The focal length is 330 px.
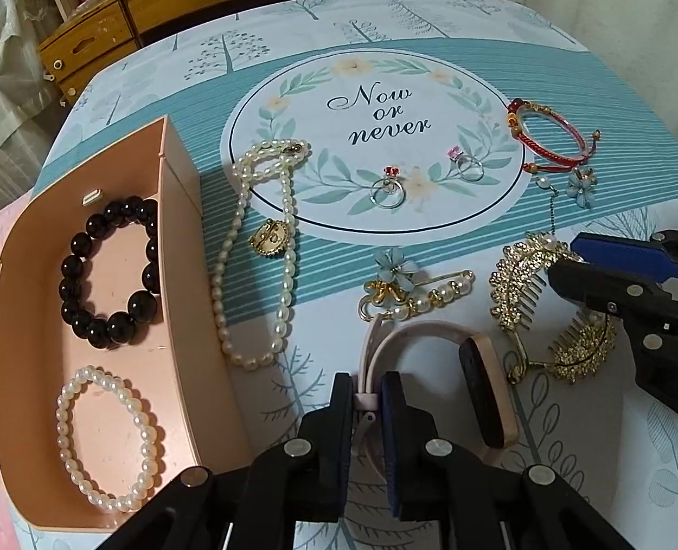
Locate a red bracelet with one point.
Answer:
[552,139]

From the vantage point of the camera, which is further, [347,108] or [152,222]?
[347,108]

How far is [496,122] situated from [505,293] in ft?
0.424

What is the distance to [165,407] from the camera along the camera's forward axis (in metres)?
0.125

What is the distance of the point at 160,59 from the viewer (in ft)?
0.953

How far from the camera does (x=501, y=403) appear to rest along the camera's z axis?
10.5 centimetres

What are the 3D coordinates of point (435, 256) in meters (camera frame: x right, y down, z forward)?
(0.044, -0.009, 0.150)

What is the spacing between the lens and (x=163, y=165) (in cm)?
12.6

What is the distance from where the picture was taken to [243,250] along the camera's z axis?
0.159 meters

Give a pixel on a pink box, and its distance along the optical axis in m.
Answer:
[184, 172], 0.155 m

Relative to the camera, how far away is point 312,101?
0.210 meters

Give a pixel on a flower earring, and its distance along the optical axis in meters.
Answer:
(580, 185), 0.164 meters

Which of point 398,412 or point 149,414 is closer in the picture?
point 398,412

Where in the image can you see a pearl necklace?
[254, 258]

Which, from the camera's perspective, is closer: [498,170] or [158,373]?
[158,373]

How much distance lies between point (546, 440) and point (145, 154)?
24.3 centimetres

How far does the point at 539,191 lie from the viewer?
0.164 meters

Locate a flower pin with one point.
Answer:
(406, 285)

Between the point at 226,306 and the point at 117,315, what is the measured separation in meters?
0.057

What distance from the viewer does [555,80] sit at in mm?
225

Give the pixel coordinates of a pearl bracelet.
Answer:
[108,437]

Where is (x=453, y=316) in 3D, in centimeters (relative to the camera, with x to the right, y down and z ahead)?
(4.9, 1.8, 13.6)

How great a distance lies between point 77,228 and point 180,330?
144mm
